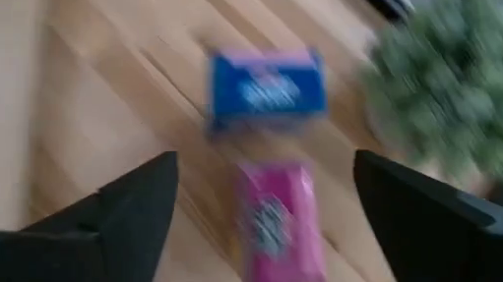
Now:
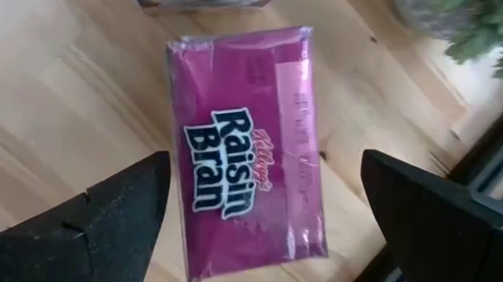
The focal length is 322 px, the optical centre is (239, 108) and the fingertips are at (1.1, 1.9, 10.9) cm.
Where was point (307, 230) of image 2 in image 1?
[315, 267]
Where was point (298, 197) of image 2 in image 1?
[307, 248]
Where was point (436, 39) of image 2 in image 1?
[396, 151]
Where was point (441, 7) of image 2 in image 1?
[394, 135]
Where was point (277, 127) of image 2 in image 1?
[294, 209]
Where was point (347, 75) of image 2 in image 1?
[343, 180]
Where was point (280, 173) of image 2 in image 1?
[296, 234]
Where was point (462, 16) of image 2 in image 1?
[405, 141]
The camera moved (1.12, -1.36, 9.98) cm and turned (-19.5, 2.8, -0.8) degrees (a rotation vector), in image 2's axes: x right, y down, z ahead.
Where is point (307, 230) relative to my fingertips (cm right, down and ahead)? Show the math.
In image 1: (315, 267)
Lens distortion: small
Without the rotation = (315, 267) rotated by (19.5, -2.8, 0.8) degrees = (291, 146)
Disparity in y = 146 − 230 = -84 px
Pixels from centre = 146 − 108 = 38 px
Depth = (focal length × move down − pixels from centre × move ahead) / disparity = (322 × (-1.36) − 38 × 9.98) / (-84) = (-437.92 − 379.24) / (-84) = -817.16 / (-84) = 9.7 cm
Right of the camera = (x − centre x) × depth / focal length = (307 − 239) × 9.7 / 322 = 2.0 cm
Down from the camera = (y − centre y) × depth / focal length = (230 − 108) × 9.7 / 322 = 3.7 cm
Offset = (right, down, depth) − fingertips = (2.0, 3.7, 9.7) − (1.1, 1.9, 10.9) = (0.9, 1.8, -1.2) cm
Would the fingertips close on that exact spot? maybe
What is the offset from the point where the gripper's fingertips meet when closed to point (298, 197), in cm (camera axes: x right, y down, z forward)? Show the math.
In image 1: (307, 248)
Lens distortion: small
Without the rotation = (307, 248) rotated by (19.5, -2.8, 0.8) degrees = (285, 131)
Disparity in y = 131 − 197 = -66 px
Pixels from centre = 131 − 108 = 23 px
Depth = (focal length × move down − pixels from centre × move ahead) / disparity = (322 × (-1.36) − 23 × 9.98) / (-66) = (-437.92 − 229.54) / (-66) = -667.46 / (-66) = 10.1 cm
Right of the camera = (x − centre x) × depth / focal length = (298 − 239) × 10.1 / 322 = 1.9 cm
Down from the camera = (y − centre y) × depth / focal length = (197 − 108) × 10.1 / 322 = 2.8 cm
Offset = (right, down, depth) − fingertips = (1.9, 2.8, 10.1) − (1.1, 1.9, 10.9) = (0.8, 0.9, -0.8) cm
Would the fingertips close on that exact spot? yes
